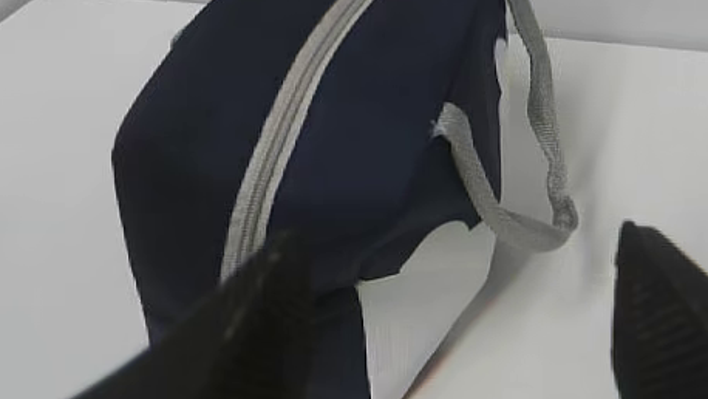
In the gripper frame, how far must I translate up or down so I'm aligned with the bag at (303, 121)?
down 53 millimeters
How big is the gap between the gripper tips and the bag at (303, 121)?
199 millimeters
